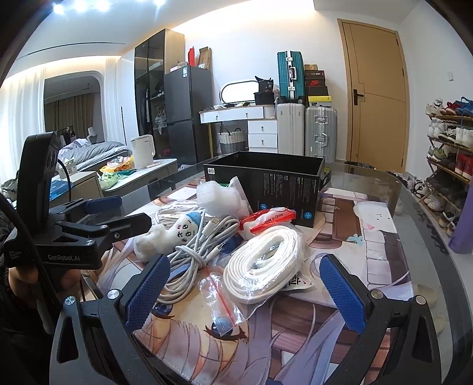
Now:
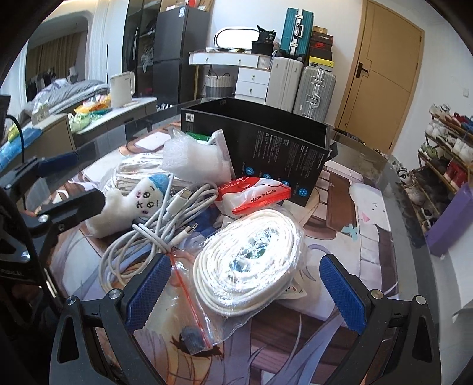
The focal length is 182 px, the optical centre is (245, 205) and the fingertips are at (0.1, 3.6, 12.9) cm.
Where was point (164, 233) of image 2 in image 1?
[200, 250]
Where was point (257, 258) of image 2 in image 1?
[269, 257]
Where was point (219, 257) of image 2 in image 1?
[242, 261]
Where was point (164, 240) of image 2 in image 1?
[201, 256]
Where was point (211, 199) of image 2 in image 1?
[234, 225]
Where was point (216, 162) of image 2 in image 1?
[235, 198]
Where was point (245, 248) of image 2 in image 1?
[260, 253]
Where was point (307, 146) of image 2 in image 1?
[302, 177]
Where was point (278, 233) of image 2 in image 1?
[284, 238]
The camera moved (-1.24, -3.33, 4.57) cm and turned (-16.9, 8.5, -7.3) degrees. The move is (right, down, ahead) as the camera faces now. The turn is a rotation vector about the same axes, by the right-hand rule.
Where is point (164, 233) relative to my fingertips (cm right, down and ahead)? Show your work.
Match in image 1: (200, 250)
Lens distortion: small
Corrected for the turn = (200, 250) rotated by (16.9, -8.5, 7.3) degrees = (169, 188)
Shift in y = 188 - 233 = -45 px
Pixels from centre = 188 - 205 = -17 px
Depth = (focal length × move down - pixels from centre × move ahead) / shift = (182 × (-3.33) - (-17) × 4.57) / (-45) = (-606.06 - (-77.69)) / (-45) = -528.37 / (-45) = 11.7 cm
Right of the camera ≈ -5.7 cm
Down from the camera ≈ 2.0 cm
Offset = (right, down, depth) - fingertips = (-5.7, 2.0, 11.7) - (0.1, 3.6, 12.9) = (-5.8, -1.6, -1.2) cm
Between the fingers? no
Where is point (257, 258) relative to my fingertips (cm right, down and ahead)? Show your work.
Match in image 1: (269, 257)
Lens distortion: small
Corrected for the turn = (269, 257) rotated by (16.9, -8.5, 7.3) degrees = (238, 203)
Shift in y = 203 - 258 = -55 px
Pixels from centre = 203 - 205 = -2 px
Depth = (focal length × move down - pixels from centre × move ahead) / shift = (182 × (-3.33) - (-2) × 4.57) / (-55) = (-606.06 - (-9.14)) / (-55) = -596.92 / (-55) = 10.9 cm
Right of the camera = (x - centre x) × depth / focal length = (257 - 245) × 10.9 / 182 = 0.7 cm
Down from the camera = (y - centre y) × depth / focal length = (258 - 205) × 10.9 / 182 = 3.2 cm
Offset = (right, down, depth) - fingertips = (0.7, 3.2, 10.9) - (0.1, 3.6, 12.9) = (0.6, -0.4, -2.0) cm
Between the fingers? yes
